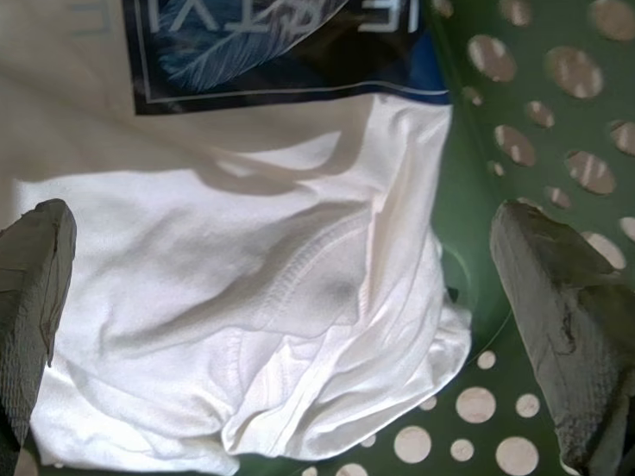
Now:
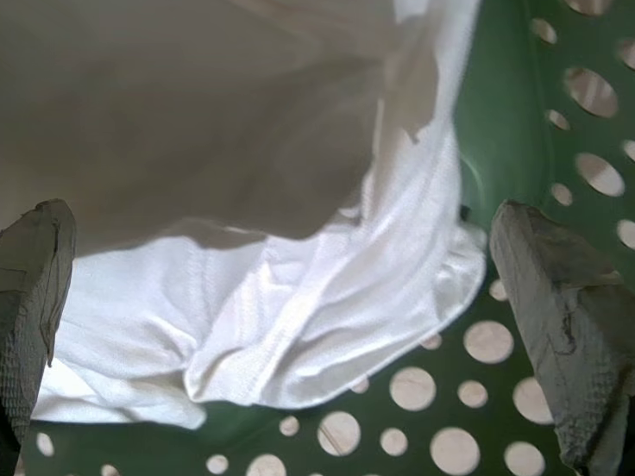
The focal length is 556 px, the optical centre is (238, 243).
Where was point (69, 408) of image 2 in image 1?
[130, 459]
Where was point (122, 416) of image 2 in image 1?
[171, 466]
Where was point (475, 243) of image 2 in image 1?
[462, 322]
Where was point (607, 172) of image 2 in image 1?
hidden
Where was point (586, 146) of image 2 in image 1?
hidden
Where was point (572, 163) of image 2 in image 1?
hidden
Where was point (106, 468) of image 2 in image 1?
out of view
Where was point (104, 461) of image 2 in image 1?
out of view
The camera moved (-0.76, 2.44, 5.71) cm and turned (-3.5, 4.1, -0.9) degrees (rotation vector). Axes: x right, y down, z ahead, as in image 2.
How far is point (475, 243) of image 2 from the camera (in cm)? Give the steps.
Same point in image 1: (462, 322)
Lens distortion: small
Without the rotation = (462, 322) rotated by (3.5, -4.1, 0.9) degrees = (415, 289)
Parallax in x = 415 - 475 = -60 px
Pixels from centre = 415 - 238 = 177 px
Depth = (focal length × move right - pixels from centre × move ahead) / parallax = (556 × (-0.76) - 177 × 5.71) / (-60) = (-422.56 - 1010.67) / (-60) = -1433.23 / (-60) = 23.9 cm
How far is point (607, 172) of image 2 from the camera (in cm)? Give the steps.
Same point in image 1: hidden, so can't triangulate
Depth by eye ≈ 19.3 cm
